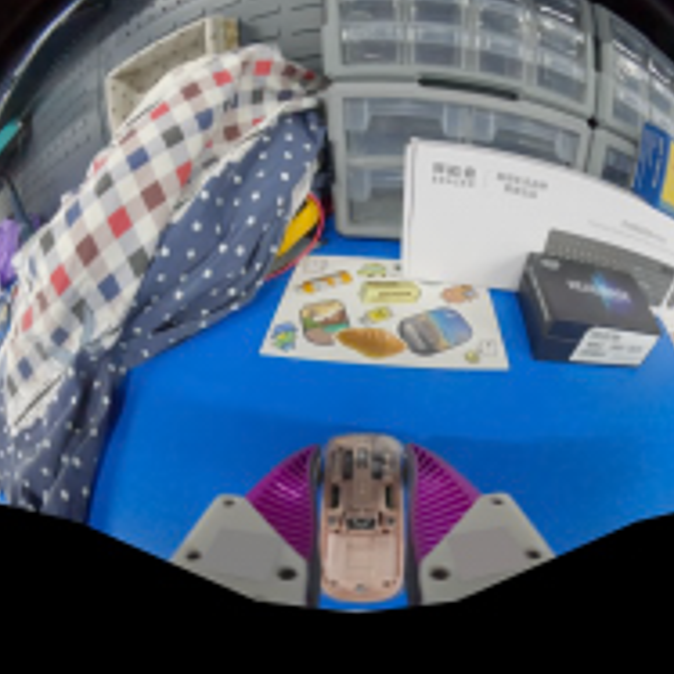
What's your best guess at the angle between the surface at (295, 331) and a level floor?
1°.
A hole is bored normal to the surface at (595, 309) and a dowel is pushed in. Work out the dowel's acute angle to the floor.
87°.
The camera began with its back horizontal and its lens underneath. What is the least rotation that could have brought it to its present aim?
43°.
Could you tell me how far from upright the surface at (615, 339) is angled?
1°.
